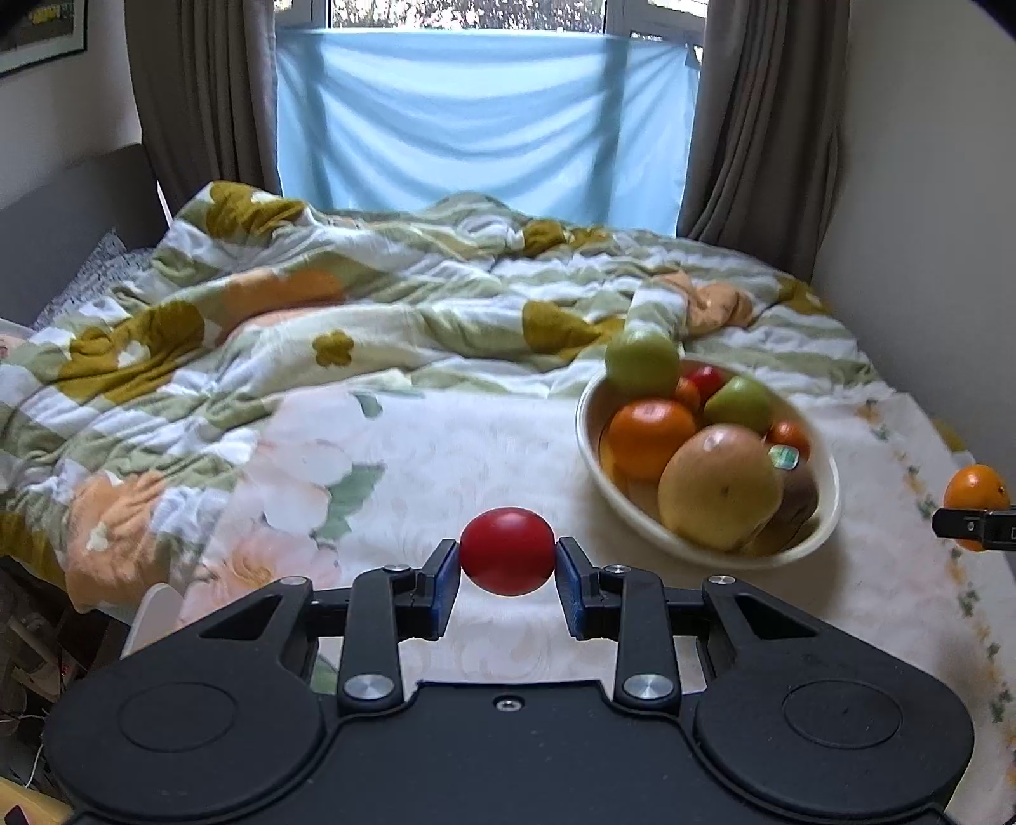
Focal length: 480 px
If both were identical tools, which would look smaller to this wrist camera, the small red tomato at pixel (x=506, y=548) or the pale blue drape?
the pale blue drape
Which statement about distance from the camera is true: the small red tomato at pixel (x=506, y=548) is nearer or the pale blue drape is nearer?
the small red tomato is nearer
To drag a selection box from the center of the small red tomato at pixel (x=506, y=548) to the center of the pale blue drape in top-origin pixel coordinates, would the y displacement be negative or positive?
negative
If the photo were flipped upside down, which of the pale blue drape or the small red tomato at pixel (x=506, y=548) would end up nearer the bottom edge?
the pale blue drape
